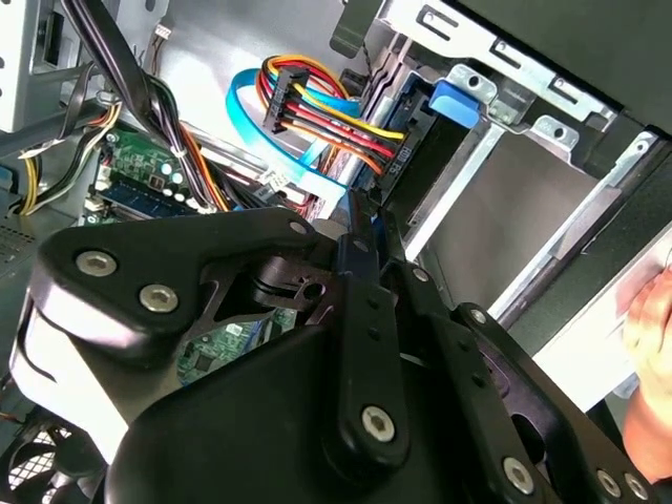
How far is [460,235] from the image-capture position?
277 millimetres

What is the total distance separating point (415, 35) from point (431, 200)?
0.209 ft

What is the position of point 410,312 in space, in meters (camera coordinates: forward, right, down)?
(0.109, 0.020, 0.016)

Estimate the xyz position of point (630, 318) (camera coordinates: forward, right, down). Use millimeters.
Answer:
(366, 263, 62)

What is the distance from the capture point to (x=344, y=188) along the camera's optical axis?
0.17 m

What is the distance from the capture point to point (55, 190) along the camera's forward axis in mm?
305

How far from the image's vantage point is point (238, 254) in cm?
9.3

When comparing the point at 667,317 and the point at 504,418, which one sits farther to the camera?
the point at 667,317

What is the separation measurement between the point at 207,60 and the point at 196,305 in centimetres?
25.9

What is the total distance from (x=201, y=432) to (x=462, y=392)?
47mm

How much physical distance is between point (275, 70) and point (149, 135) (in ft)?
0.61

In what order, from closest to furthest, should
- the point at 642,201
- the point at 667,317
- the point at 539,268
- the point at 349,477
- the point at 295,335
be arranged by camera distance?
1. the point at 349,477
2. the point at 295,335
3. the point at 642,201
4. the point at 539,268
5. the point at 667,317

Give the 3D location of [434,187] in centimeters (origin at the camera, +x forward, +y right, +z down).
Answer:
(16.2, 3.9, -2.4)

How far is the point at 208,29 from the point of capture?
27.3cm

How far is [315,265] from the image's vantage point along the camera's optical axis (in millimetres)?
114

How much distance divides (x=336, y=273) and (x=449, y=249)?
0.20 meters

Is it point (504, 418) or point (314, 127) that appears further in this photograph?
point (314, 127)

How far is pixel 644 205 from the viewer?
0.455 ft

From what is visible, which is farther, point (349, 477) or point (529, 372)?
point (529, 372)

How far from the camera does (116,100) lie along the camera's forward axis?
255 mm

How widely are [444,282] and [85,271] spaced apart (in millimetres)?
232

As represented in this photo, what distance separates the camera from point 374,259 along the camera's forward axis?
4.57 inches

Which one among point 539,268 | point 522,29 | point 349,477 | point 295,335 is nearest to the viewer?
point 349,477
